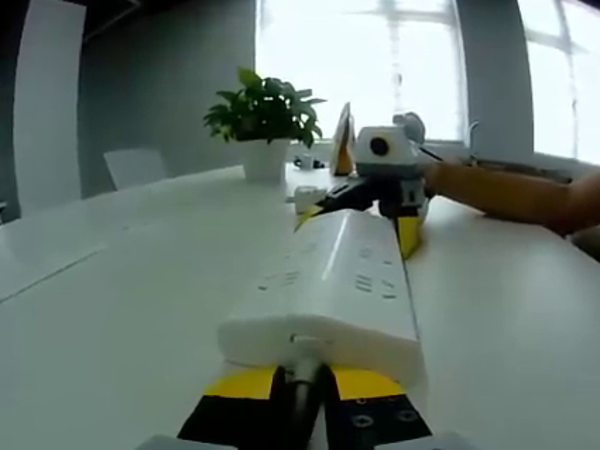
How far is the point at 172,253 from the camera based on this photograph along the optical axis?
11.38 inches

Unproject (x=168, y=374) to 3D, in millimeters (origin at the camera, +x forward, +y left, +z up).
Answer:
(121, 63, -72)

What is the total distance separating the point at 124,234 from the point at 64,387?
298mm

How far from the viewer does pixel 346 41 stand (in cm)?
215.6

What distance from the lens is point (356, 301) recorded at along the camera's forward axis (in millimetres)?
117

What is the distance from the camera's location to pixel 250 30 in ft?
7.135

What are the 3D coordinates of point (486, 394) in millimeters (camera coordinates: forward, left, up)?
(97, -83, -74)

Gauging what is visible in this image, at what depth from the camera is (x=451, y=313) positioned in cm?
16.5

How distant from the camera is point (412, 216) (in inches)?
11.62

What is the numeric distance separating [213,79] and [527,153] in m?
2.863

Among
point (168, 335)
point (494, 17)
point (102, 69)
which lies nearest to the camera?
point (168, 335)

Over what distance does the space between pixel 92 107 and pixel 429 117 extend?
3521 mm

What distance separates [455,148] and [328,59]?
1.297m

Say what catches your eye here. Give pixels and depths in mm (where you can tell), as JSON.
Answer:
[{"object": "potted plant", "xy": [264, 116], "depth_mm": 850}, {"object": "white power strip", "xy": [332, 285], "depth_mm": 126}, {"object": "small white block", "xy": [308, 202]}, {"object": "white desk", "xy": [86, 327], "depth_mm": 150}]

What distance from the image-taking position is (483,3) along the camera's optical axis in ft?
5.637

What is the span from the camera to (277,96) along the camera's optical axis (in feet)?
2.852

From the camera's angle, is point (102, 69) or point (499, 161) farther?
point (102, 69)

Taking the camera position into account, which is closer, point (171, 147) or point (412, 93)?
point (412, 93)
